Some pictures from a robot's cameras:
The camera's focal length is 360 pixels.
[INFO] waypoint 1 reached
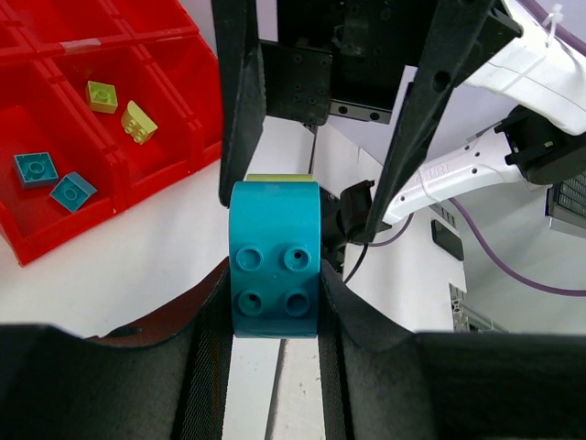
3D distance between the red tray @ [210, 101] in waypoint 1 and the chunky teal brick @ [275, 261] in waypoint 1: 0.511 m.
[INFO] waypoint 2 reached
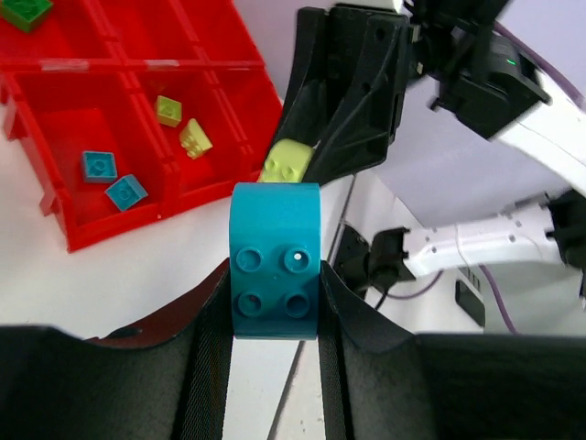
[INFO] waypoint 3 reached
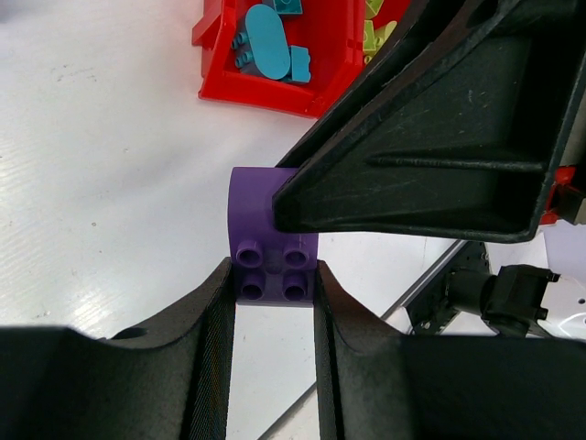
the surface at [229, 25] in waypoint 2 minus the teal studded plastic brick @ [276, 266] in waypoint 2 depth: 0.452 m.
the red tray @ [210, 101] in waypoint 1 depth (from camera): 0.572 m.
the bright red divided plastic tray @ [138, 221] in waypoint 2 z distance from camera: 0.414 m.
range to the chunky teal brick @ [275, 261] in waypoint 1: 0.121 m.
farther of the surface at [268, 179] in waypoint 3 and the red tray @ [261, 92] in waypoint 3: The red tray @ [261, 92] in waypoint 3.
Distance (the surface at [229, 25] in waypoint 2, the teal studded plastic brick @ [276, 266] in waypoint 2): 0.569 m.
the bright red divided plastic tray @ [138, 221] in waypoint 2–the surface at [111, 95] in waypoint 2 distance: 0.154 m.
